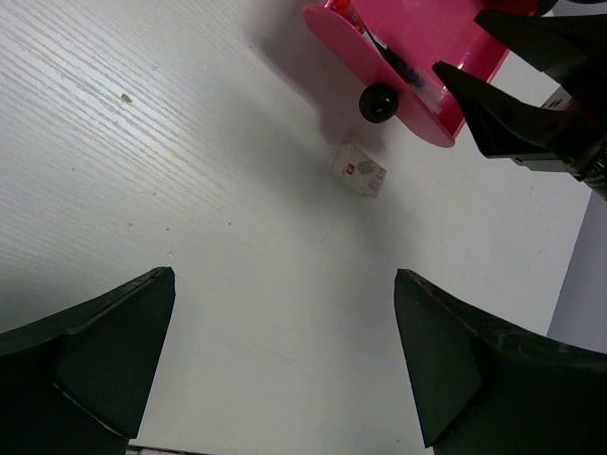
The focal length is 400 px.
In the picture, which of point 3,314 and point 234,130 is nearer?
point 3,314

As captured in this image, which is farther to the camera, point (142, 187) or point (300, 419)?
point (300, 419)

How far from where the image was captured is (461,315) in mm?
96

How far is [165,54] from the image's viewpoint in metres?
0.255

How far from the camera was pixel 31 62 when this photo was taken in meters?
0.211

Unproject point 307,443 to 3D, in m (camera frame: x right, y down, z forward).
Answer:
(0.004, 0.214, 0.388)

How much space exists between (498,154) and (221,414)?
0.291 meters

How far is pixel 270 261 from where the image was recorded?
0.330 metres

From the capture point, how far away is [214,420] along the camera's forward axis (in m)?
0.316

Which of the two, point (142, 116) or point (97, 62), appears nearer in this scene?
point (97, 62)

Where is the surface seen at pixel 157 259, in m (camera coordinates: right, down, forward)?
(-0.101, 0.022, 0.270)

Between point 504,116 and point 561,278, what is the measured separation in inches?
27.36

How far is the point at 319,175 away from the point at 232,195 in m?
0.088

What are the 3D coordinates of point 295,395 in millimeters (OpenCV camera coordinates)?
(-8, 158, 369)

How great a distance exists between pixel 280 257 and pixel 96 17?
0.687 feet

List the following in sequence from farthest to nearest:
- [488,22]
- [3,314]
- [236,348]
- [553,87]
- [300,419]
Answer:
[553,87] → [300,419] → [236,348] → [488,22] → [3,314]

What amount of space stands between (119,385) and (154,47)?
0.720ft

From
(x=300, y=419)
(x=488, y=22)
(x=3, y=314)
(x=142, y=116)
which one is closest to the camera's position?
(x=3, y=314)

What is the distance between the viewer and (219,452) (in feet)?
1.059

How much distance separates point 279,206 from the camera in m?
0.328

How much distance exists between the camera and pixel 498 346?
0.076 m

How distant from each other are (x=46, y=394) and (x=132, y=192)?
0.647 feet

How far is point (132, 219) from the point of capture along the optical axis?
25.5 cm
